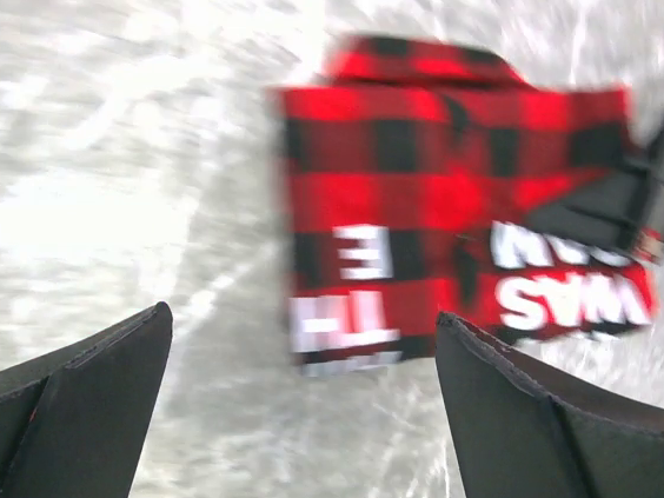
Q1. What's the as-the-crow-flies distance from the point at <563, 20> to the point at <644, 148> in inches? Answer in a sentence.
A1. The distance is about 6.7 inches.

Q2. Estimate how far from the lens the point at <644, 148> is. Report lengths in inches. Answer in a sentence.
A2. That's 12.6 inches.

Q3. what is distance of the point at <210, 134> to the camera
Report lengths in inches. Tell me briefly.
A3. About 12.7 inches.

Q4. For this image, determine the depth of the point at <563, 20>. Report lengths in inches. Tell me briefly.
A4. Approximately 16.7 inches.

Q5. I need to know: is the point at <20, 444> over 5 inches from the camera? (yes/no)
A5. no

